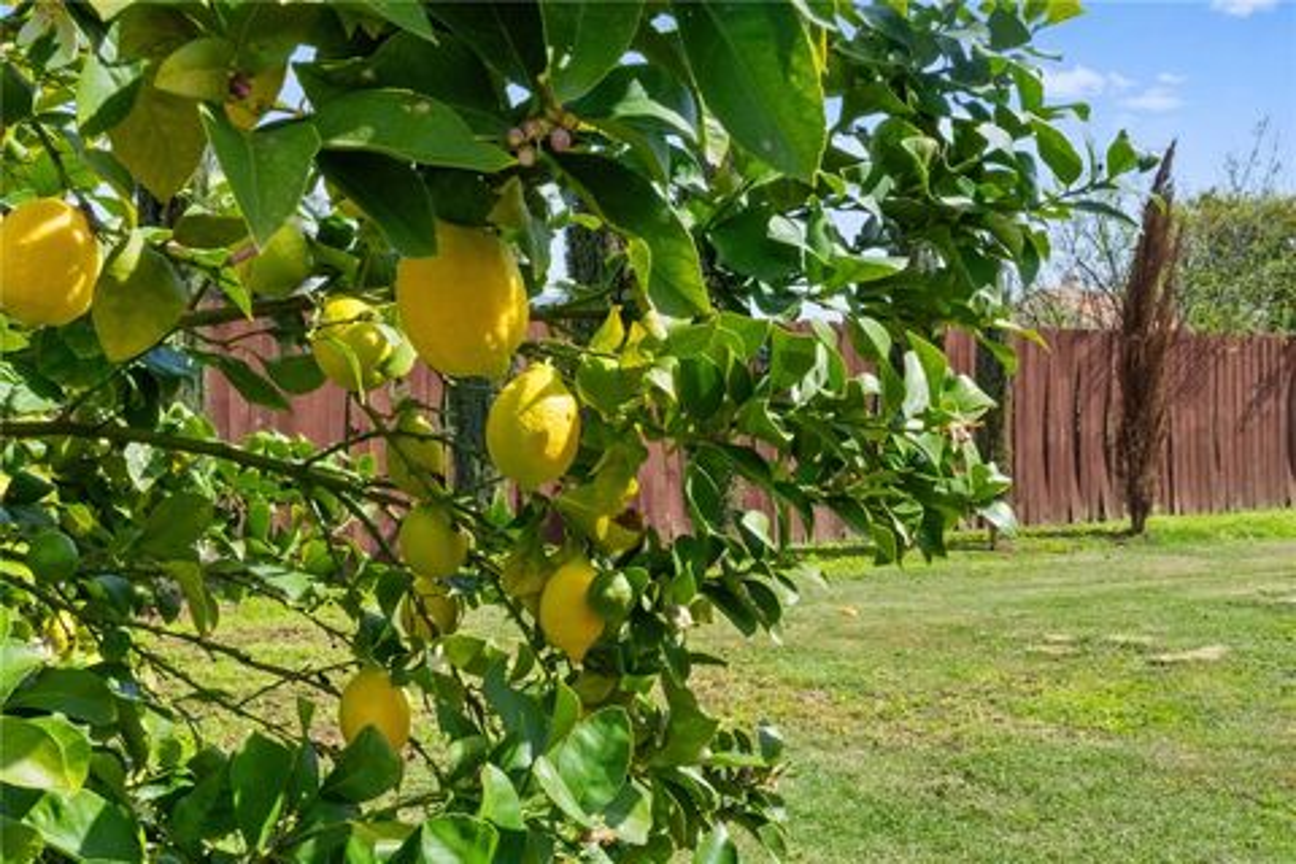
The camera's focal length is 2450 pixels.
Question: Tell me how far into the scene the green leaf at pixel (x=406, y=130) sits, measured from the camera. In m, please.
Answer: approximately 1.127 metres

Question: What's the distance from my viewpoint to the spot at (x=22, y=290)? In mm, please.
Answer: approximately 1358 millimetres

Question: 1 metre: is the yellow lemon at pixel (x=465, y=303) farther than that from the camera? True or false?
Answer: true

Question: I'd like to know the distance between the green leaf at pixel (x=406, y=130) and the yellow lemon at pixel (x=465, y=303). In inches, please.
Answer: approximately 10.0 inches

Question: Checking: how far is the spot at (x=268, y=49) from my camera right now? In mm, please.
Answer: approximately 1165 millimetres

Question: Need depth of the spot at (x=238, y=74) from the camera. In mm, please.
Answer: approximately 1176 millimetres

